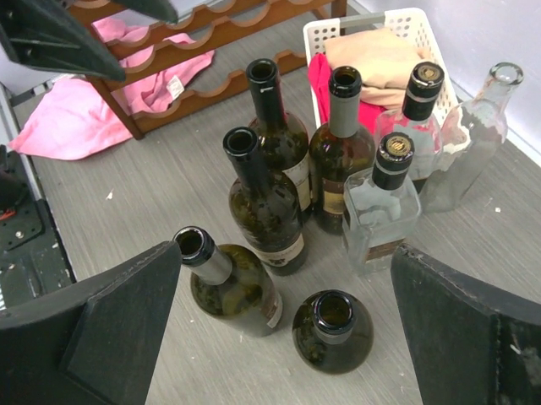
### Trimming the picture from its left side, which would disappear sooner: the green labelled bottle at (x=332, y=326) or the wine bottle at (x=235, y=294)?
The wine bottle

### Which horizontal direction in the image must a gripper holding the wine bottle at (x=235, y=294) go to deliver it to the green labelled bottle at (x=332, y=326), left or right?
Right

